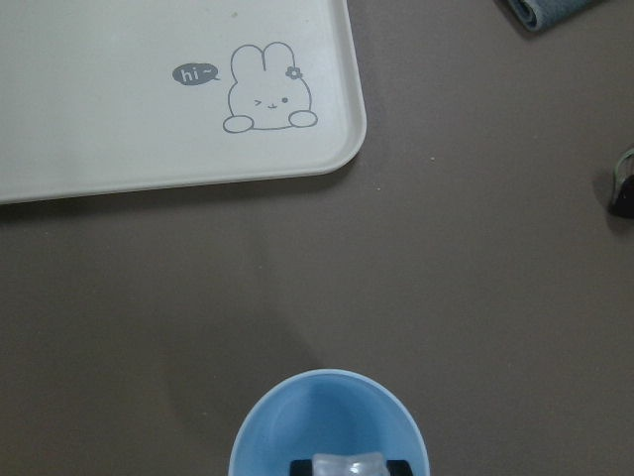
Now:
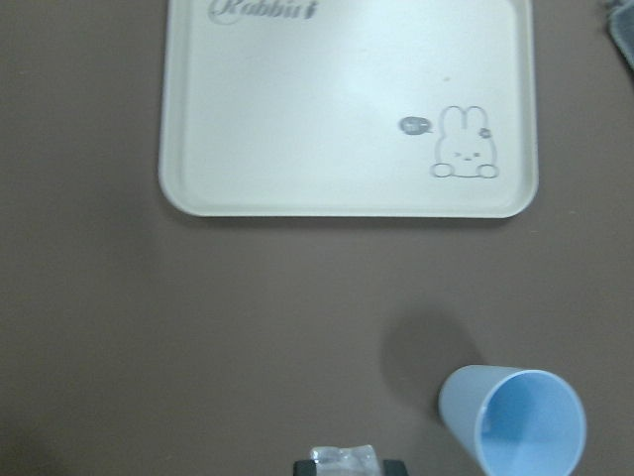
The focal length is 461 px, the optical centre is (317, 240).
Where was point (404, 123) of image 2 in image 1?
[180, 72]
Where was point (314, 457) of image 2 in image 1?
out of view
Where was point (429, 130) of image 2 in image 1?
[216, 77]
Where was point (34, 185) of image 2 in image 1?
out of view
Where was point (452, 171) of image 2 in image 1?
[252, 123]
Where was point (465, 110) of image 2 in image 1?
[263, 48]
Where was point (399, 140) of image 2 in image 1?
[175, 93]
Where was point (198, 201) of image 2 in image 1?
out of view
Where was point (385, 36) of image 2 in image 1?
out of view
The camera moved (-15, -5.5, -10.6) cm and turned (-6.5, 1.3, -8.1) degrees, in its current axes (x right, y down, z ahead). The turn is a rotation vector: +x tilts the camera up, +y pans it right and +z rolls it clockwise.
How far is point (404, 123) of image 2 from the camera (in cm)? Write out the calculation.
Match in image 1: (180, 72)
Lens distortion: small
Corrected for the turn = (180, 72) rotated by (6.5, -1.3, 8.1) degrees = (191, -11)
Disparity in x = 191 − 404 = -213 px
Pixels from centre = 191 − 317 = -126 px
Depth = (focal length × move right − pixels from centre × move ahead) ÷ disparity = (461 × (-15) − (-126) × (-10.6)) ÷ (-213) = (-6915 − 1335.6) ÷ (-213) = -8250.6 ÷ (-213) = 38.7 cm
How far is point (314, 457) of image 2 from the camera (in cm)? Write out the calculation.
Match in image 1: out of view, so can't triangulate
Depth by eye ≈ 17.9 cm
